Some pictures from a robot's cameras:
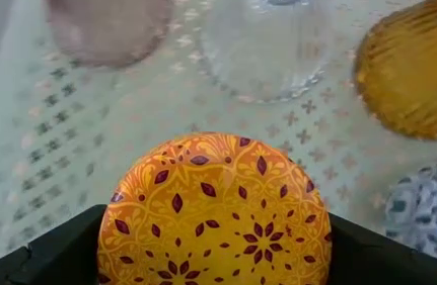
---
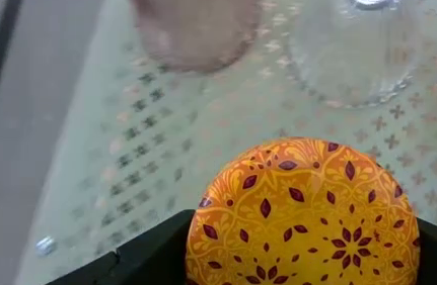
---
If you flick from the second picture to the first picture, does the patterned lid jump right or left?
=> left
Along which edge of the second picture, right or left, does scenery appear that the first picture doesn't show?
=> left
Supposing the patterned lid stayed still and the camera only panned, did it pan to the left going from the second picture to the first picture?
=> no
